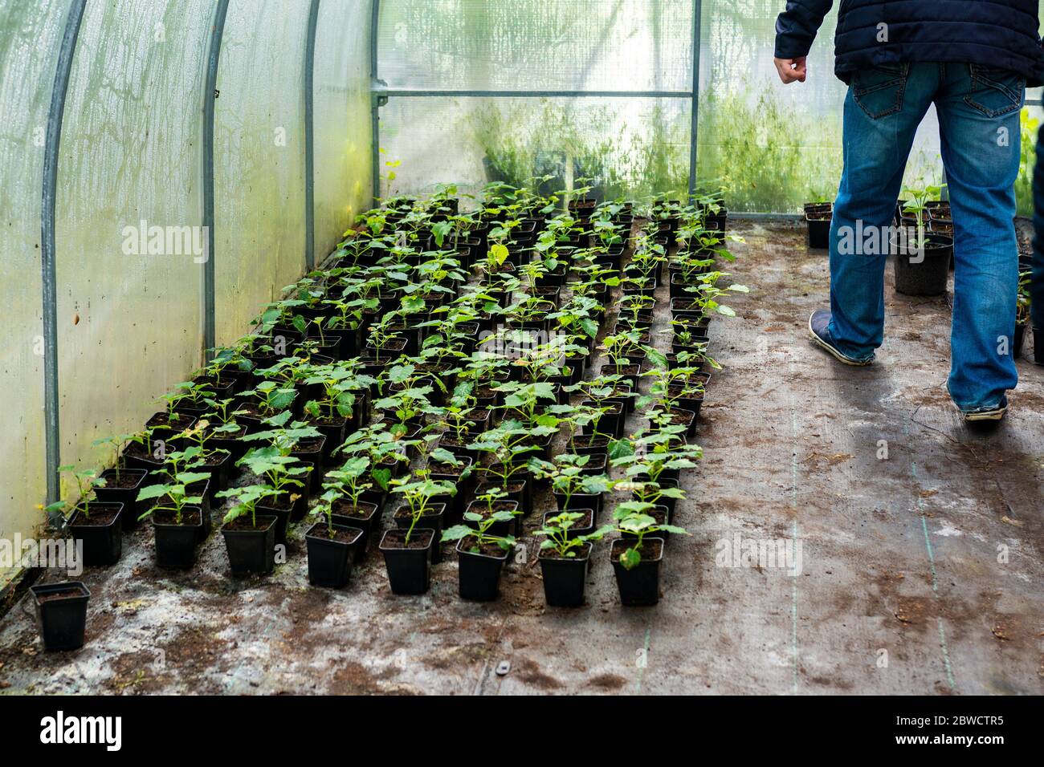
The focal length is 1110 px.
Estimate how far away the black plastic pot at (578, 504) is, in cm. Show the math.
Endpoints: (556, 504), (602, 504)
Physical size ≈ 14.8 cm
Size in the image = 602 − 556 = 46 px
Depth = focal length × physical size / size in the image = 1110 × 14.8 / 46 = 357.1 cm
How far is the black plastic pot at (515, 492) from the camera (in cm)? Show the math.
Endpoints: (478, 484), (532, 510)
Physical size ≈ 19.5 cm
Size in the image = √((532 − 478)² + (510 − 484)²) = 60 px
Depth = focal length × physical size / size in the image = 1110 × 19.5 / 60 = 360.8 cm
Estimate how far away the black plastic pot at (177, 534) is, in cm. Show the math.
Endpoints: (185, 506), (185, 569)
Physical size ≈ 19.6 cm
Size in the image = 569 − 506 = 63 px
Depth = focal length × physical size / size in the image = 1110 × 19.6 / 63 = 345.3 cm
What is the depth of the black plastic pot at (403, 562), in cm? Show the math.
Endpoints: (404, 529), (404, 596)
Physical size ≈ 19.5 cm
Size in the image = 596 − 529 = 67 px
Depth = focal length × physical size / size in the image = 1110 × 19.5 / 67 = 323.1 cm
